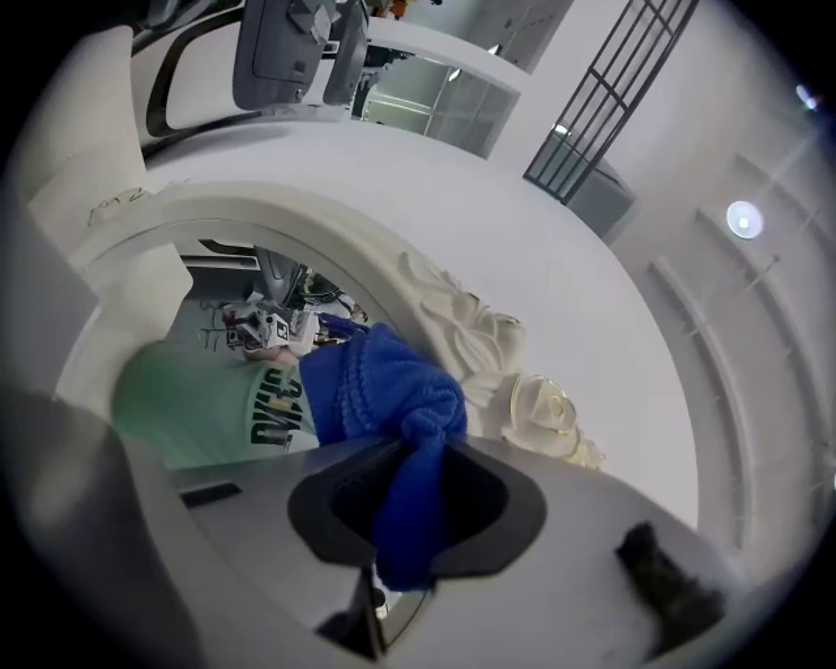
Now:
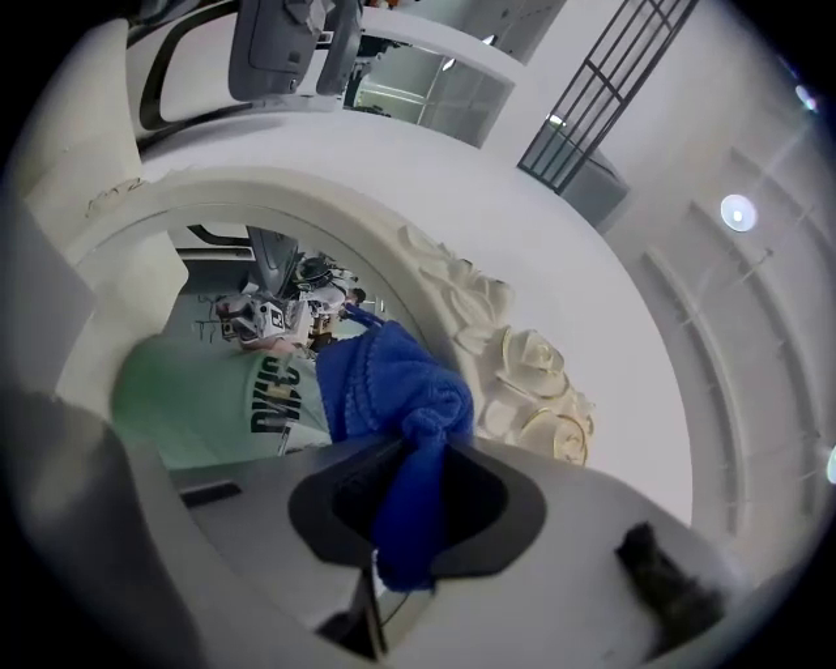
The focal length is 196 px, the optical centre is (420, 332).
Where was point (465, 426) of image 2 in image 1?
on the gripper
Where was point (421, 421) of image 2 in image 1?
on the gripper
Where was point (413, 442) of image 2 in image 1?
on the gripper
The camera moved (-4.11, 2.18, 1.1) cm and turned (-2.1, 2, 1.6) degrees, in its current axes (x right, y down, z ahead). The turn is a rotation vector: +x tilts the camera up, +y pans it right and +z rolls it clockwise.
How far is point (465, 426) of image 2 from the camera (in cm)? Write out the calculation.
Match in image 1: it moves with the camera, so can't triangulate
Depth ~ 10.2 cm
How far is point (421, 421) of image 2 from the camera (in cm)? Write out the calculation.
Match in image 1: it moves with the camera, so can't triangulate
Depth ~ 9.7 cm
